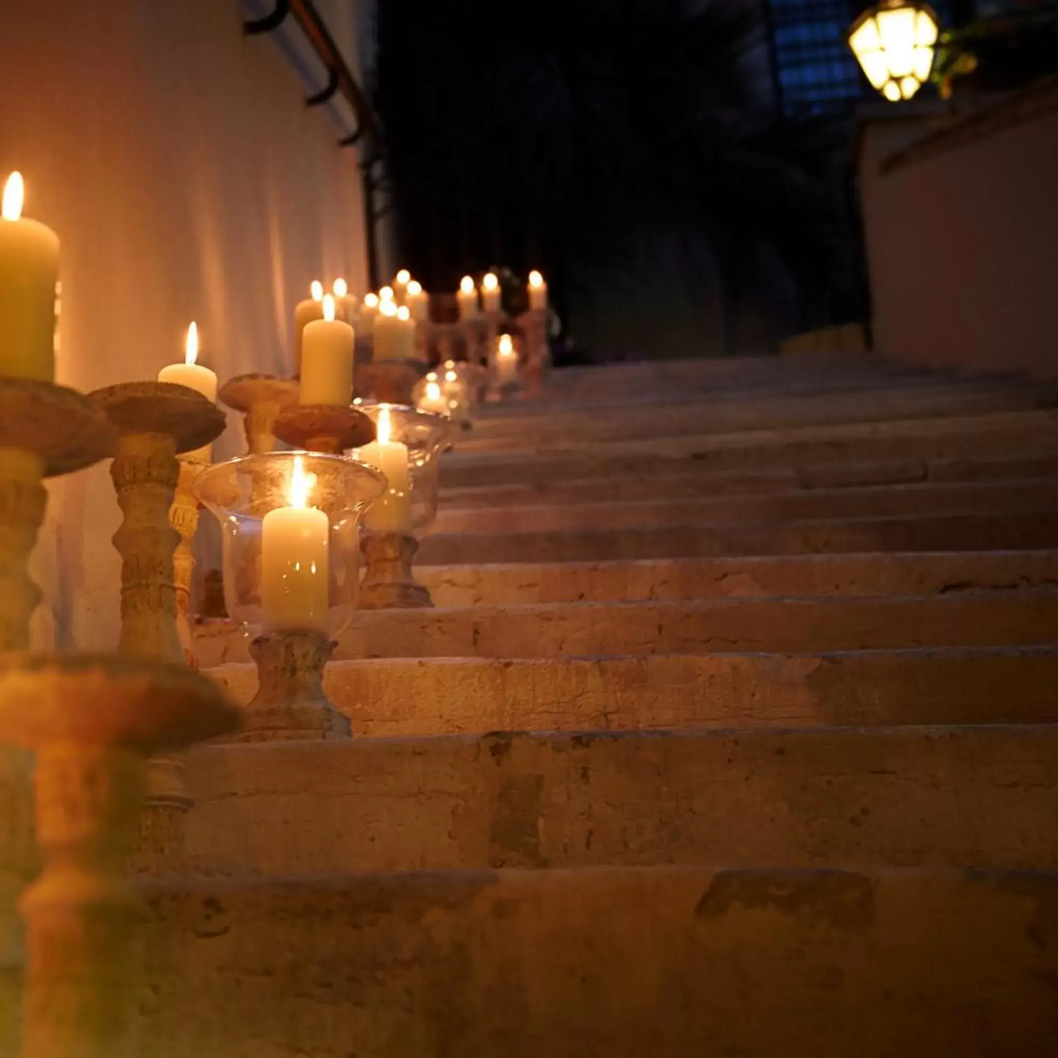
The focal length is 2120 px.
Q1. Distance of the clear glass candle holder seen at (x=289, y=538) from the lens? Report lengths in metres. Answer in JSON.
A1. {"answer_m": 1.85}

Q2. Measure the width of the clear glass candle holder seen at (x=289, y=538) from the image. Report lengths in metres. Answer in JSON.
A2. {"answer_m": 0.16}

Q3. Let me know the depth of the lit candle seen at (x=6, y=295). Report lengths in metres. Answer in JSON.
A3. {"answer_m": 1.36}

